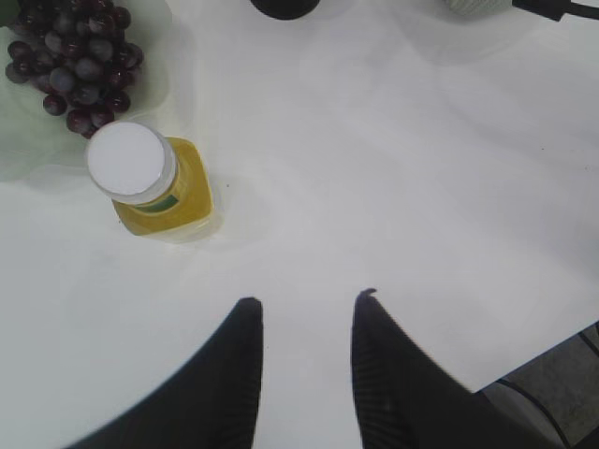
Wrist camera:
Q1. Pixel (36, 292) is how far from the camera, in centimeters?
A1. 40.8 centimeters

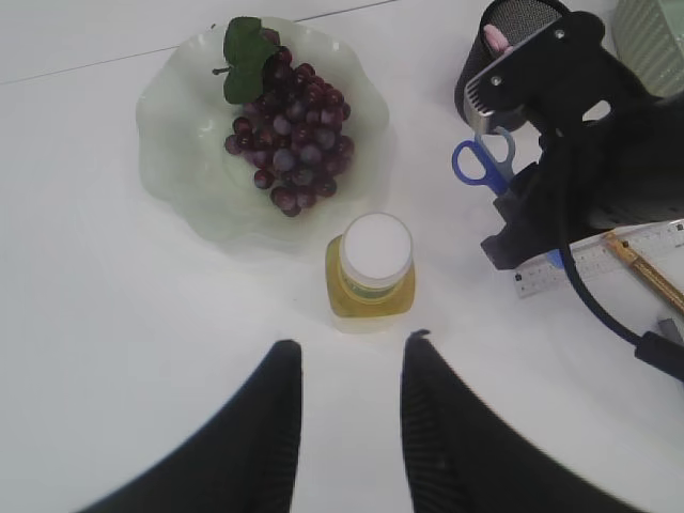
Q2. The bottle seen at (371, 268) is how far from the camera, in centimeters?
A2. 27.8 centimeters

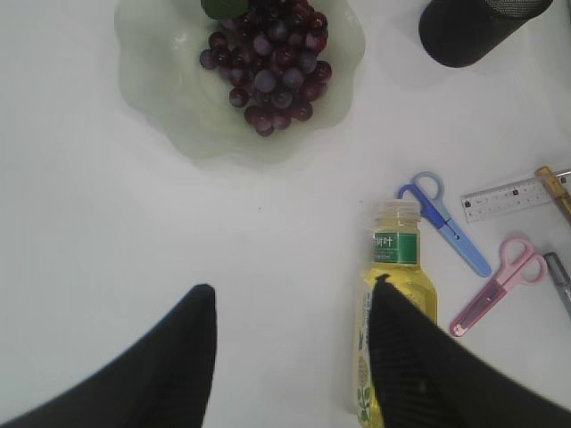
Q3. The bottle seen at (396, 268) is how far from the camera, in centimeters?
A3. 39.1 centimeters

